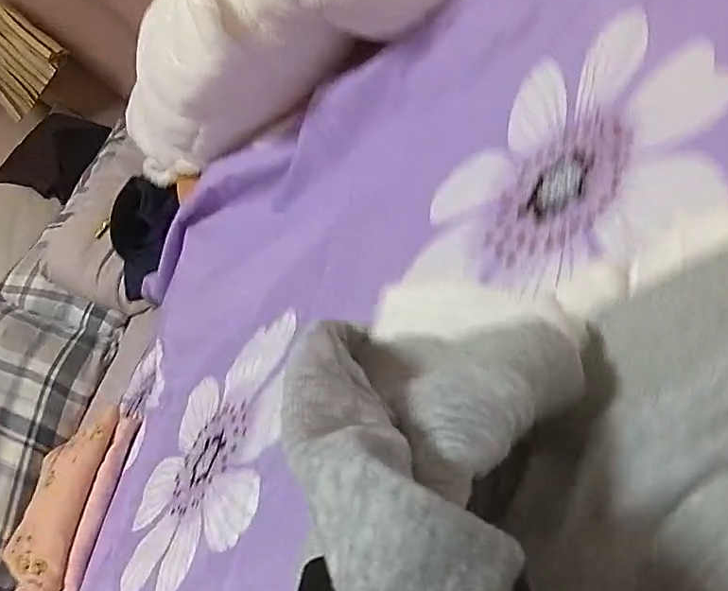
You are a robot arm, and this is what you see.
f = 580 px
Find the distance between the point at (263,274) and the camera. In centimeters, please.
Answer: approximately 57.2 centimeters
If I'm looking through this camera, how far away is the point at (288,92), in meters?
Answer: approximately 0.568 meters
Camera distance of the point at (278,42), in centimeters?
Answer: approximately 50.0 centimeters
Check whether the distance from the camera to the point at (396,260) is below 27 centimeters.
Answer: no
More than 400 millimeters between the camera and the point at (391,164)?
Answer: yes
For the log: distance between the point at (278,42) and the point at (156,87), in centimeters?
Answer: approximately 15.9 centimeters
